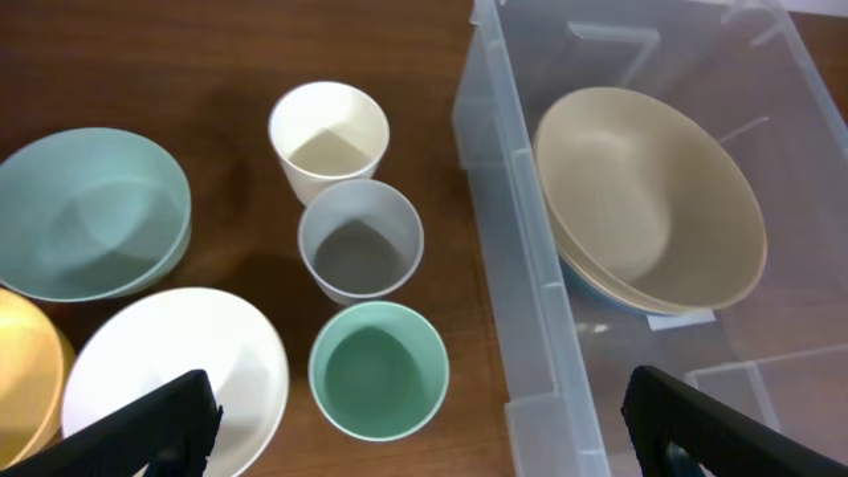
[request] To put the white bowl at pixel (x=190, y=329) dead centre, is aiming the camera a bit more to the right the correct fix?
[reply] no
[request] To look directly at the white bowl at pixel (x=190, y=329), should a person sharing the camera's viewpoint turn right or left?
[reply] left
